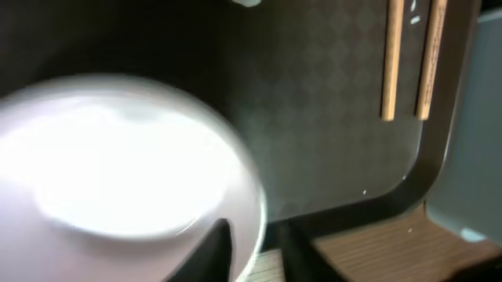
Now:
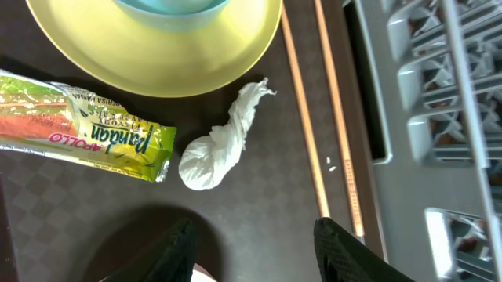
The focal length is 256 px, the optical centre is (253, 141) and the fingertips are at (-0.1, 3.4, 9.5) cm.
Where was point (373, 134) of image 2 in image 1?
out of view
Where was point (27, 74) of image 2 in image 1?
out of view
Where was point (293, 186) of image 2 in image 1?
[359, 34]
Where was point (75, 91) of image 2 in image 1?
out of view
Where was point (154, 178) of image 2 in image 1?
out of view
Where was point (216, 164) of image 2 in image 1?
out of view
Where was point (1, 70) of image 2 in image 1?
out of view
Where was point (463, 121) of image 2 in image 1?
out of view
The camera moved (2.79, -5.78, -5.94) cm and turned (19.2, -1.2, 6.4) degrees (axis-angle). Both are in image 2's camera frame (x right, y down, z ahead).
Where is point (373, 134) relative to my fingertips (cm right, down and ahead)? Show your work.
Match in image 1: out of view, so can't triangulate
Depth by eye ≈ 22.9 cm
Right of the camera ≈ 10.9 cm
Down from the camera ≈ -0.7 cm
From the fingertips = (right, down, depth) − fingertips = (10.9, -0.7, 22.9) − (-0.1, 3.4, 9.5) = (11.0, -4.1, 13.4) cm
Would closing now pinch that exact spot? no
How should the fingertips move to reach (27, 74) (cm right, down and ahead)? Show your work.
Match in image 1: out of view, so can't triangulate
Depth by eye ≈ 18.0 cm
Right of the camera ≈ -16.1 cm
Down from the camera ≈ -4.8 cm
From the fingertips = (right, down, depth) − fingertips = (-16.1, -4.8, 18.0) − (-0.1, 3.4, 9.5) = (-16.0, -8.2, 8.5) cm
Would closing now pinch that exact spot? no
